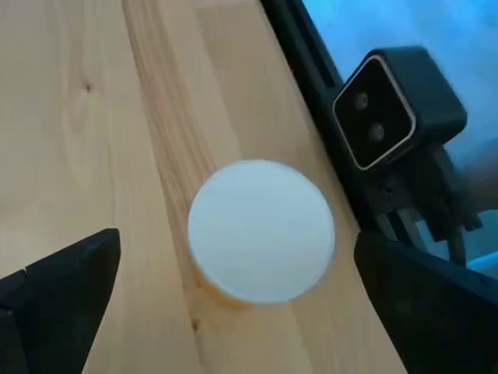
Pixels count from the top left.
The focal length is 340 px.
| estimated width of the orange medicine bottle at pixel [263, 250] | 4.8 cm |
| depth to the orange medicine bottle at pixel [263, 250] | 10.7 cm |
